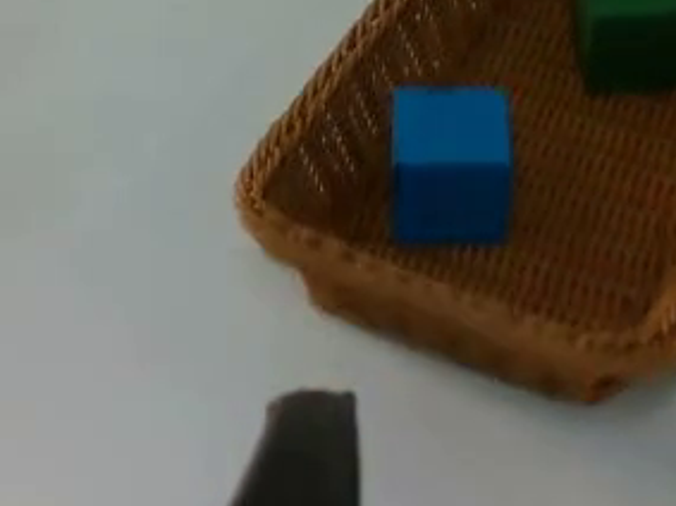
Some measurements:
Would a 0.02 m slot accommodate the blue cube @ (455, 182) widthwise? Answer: No
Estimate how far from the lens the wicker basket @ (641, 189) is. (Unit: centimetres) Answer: 66.1 cm
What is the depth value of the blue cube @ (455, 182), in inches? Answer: 24.1 in
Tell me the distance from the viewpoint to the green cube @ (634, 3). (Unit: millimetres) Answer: 680 mm
